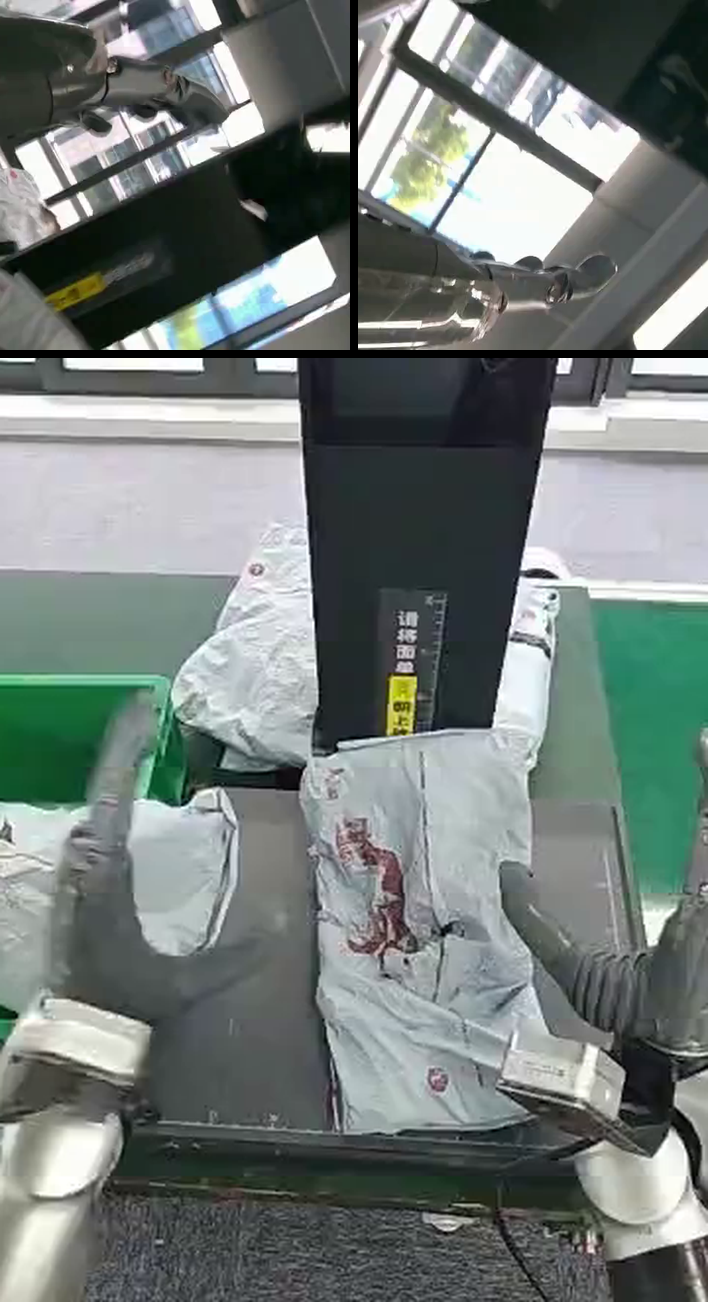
Looking through the camera, the surface at column 149, row 204 is about 31 cm away.
The straight-line distance between the surface at column 171, row 273 and the scanner post at column 146, row 248 is 4 cm.
Between the surface at column 149, row 204 and the surface at column 210, row 197, the distance is 6 cm.
The range from the camera to the scanner post at column 146, row 248 is 31 cm.
The estimated depth of the surface at column 329, row 205 from the camera is 32 cm.
The straight-line distance between the surface at column 329, row 205 and the surface at column 34, row 280 is 30 cm.
